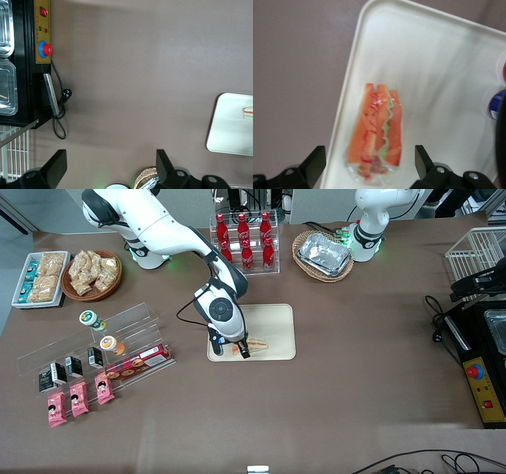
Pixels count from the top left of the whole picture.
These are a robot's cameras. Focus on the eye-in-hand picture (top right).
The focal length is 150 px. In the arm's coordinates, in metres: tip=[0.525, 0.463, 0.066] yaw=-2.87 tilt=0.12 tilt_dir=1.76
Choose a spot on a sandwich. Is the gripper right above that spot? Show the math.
Sandwich: pixel (377, 130)
Going straight down, the gripper lands at: (371, 146)
Gap right in the picture ≈ 0.007 m
Gap up in the picture ≈ 0.020 m
Picture right, in the arm's axes = (cos(yaw), sin(yaw)) = (cos(-2.87), sin(-2.87)) = (-0.963, -0.268)
Picture up, in the arm's axes = (-sin(yaw), cos(yaw)) = (0.268, -0.963)
Move = gap right × picture right + gap up × picture up = 0.007 × (-0.963, -0.268) + 0.020 × (0.268, -0.963) = (-0.001, -0.021) m
New position = tip + move = (0.525, 0.463) + (-0.001, -0.021) = (0.524, 0.442) m
Length of the move = √((-0.001)² + (-0.021)²) = 0.021 m
Lined up (within 0.02 m)? 0.021 ≥ 0.02, so no
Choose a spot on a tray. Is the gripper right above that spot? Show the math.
Tray: pixel (443, 78)
Going straight down, the gripper lands at: (371, 146)
Gap right in the picture ≈ 0.096 m
Gap up in the picture ≈ 0.057 m
Picture right, in the arm's axes = (cos(yaw), sin(yaw)) = (cos(-2.87), sin(-2.87)) = (-0.963, -0.268)
Picture up, in the arm's axes = (-sin(yaw), cos(yaw)) = (0.268, -0.963)
Move = gap right × picture right + gap up × picture up = 0.096 × (-0.963, -0.268) + 0.057 × (0.268, -0.963) = (-0.077, -0.081) m
New position = tip + move = (0.525, 0.463) + (-0.077, -0.081) = (0.448, 0.382) m
Length of the move = √((-0.077)² + (-0.081)²) = 0.112 m
Lined up (within 0.02 m)? 0.112 ≥ 0.02, so no
